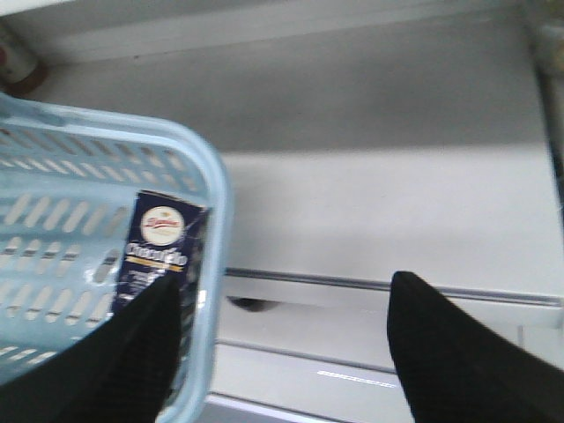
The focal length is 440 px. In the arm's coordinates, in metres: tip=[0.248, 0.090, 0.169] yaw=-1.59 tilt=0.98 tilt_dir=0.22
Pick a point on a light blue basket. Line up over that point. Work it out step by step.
Light blue basket: pixel (75, 165)
Spot straight below the gripper: (385, 406)
Offset right in the picture ≈ -0.221 m
Offset up in the picture ≈ 0.179 m
Picture right, in the arm's axes = (cos(yaw), sin(yaw)) = (cos(-1.59), sin(-1.59)) = (-0.019, -1.000)
Picture up, in the arm's axes = (-sin(yaw), cos(yaw)) = (1.000, -0.019)
Move = offset right * picture right + offset up * picture up = -0.221 * (-0.019, -1.000) + 0.179 * (1.000, -0.019) = (0.183, 0.218) m
Target = tip + move = (0.248, 0.090) + (0.183, 0.218) = (0.431, 0.308) m
Length of the move = sqrt(0.183^2 + 0.218^2) = 0.285 m
Lined up to begin with (within 0.02 m)? 0.285 >= 0.02, so no
